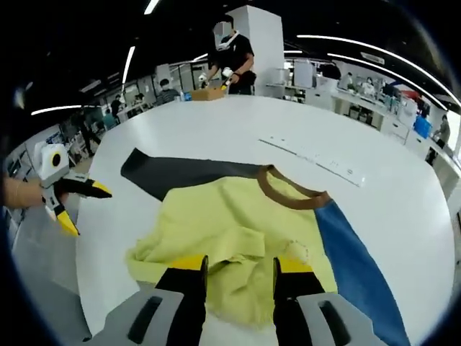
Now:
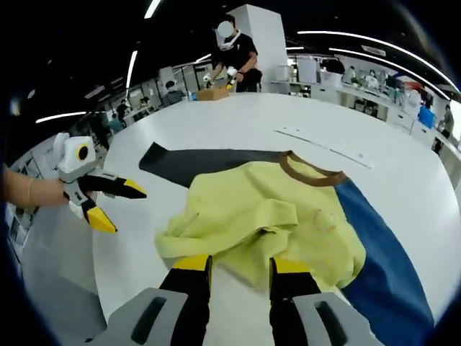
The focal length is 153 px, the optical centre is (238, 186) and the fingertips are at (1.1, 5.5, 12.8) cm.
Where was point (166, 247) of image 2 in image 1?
[133, 270]
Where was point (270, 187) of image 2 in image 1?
[243, 209]
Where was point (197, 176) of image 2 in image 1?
[170, 191]
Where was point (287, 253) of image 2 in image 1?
[249, 287]
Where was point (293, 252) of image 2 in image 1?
[258, 286]
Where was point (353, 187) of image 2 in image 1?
[337, 210]
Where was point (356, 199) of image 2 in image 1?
[339, 225]
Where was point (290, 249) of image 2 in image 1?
[255, 282]
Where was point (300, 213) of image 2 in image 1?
[270, 243]
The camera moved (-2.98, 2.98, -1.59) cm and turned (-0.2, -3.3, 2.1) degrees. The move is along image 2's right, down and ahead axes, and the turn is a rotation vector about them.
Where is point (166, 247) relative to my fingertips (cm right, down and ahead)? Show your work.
Match in image 1: (133, 270)
Lens distortion: too large to triangulate
Depth: about 14.5 cm
Right of the camera: about -7.8 cm
Down from the camera: about 6.7 cm
From the fingertips = (right, down, depth) - fingertips = (-7.8, 6.7, 14.5) - (1.1, 5.5, 12.8) = (-8.9, 1.2, 1.7) cm
Between the fingers? no
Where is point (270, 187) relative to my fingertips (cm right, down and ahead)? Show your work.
Match in image 1: (243, 209)
Lens distortion: small
With the camera's turn undone = (243, 209) rotated by (0.2, 3.3, -2.1) degrees = (253, 208)
Shift in y = 208 - 187 = 21 px
Pixels from centre = 208 - 186 = 22 px
Depth = (focal length * move down - pixels from centre * move ahead) / shift = (153 * 2.98 - 22 * (-1.59)) / 21 = (455.94 - (-34.98)) / 21 = 490.92 / 21 = 23.4 cm
Right of the camera = (x - centre x) * depth / focal length = (270 - 238) * 23.4 / 153 = 4.9 cm
Down from the camera = (y - centre y) * depth / focal length = (187 - 186) * 23.4 / 153 = 0.2 cm
From the fingertips = (right, down, depth) - fingertips = (4.9, 0.2, 23.4) - (1.1, 5.5, 12.8) = (3.8, -5.3, 10.6) cm
Between the fingers? no
